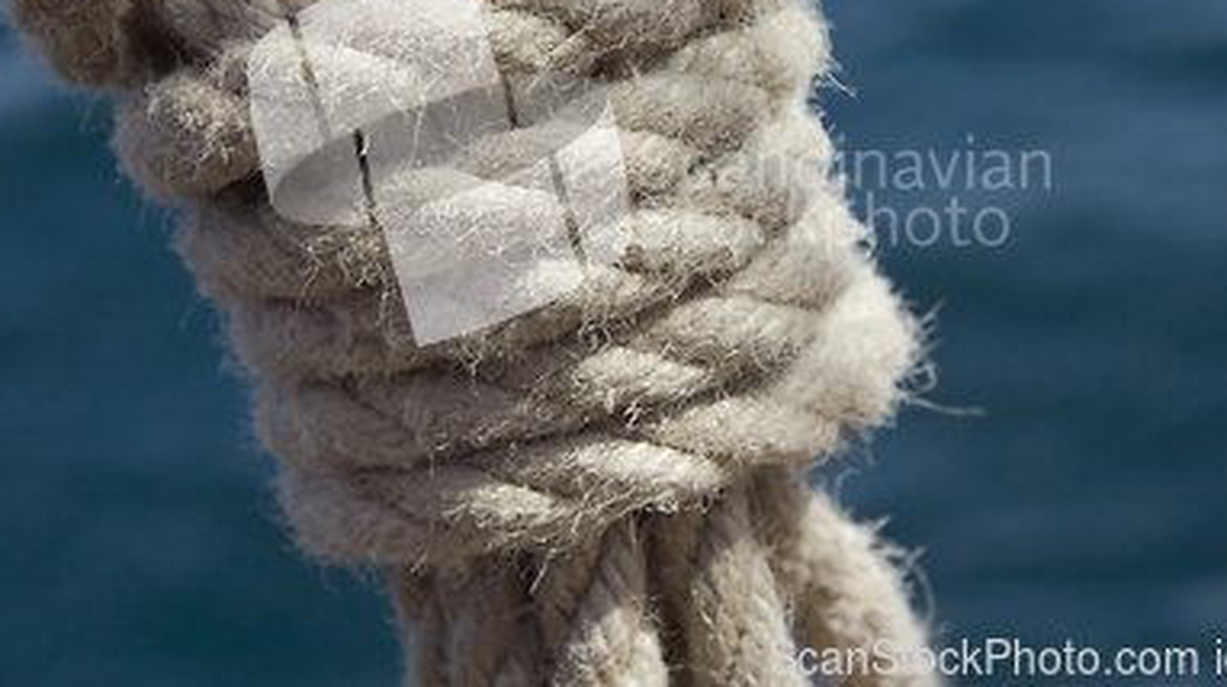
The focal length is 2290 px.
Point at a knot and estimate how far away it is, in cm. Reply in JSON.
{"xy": [611, 348], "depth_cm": 28.8}
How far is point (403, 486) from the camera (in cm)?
29.2
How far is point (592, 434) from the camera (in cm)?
29.1
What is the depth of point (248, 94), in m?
0.280
